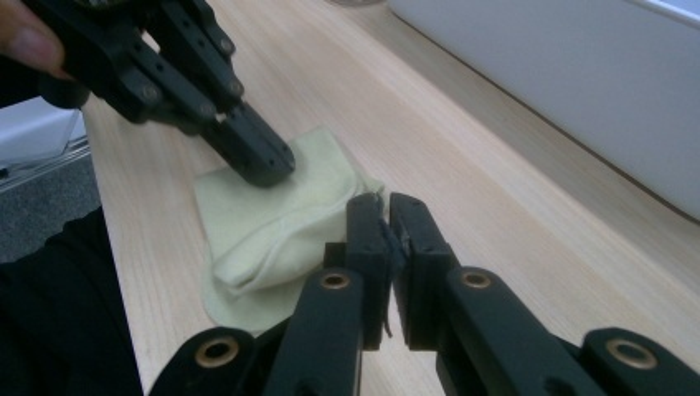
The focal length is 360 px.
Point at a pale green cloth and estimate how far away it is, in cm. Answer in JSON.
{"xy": [271, 226], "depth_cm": 15.5}
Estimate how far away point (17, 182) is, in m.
1.05
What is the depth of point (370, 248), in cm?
7.1
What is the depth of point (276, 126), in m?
0.23
